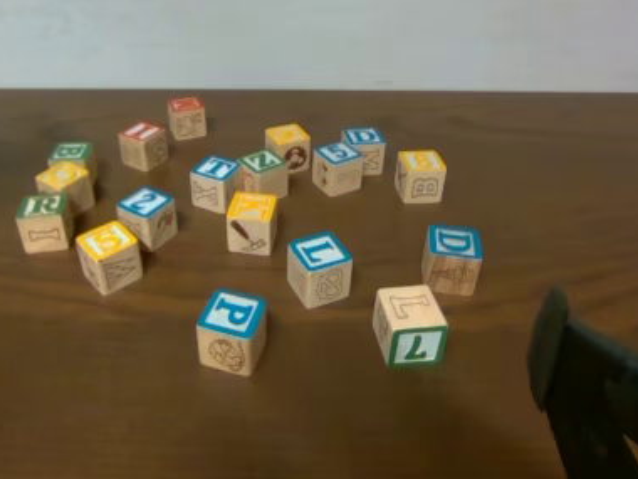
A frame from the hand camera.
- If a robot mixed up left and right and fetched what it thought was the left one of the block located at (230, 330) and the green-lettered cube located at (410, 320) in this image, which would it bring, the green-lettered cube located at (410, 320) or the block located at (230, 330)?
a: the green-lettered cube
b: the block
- a
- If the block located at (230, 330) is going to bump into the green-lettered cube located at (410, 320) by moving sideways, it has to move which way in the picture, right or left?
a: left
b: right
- b
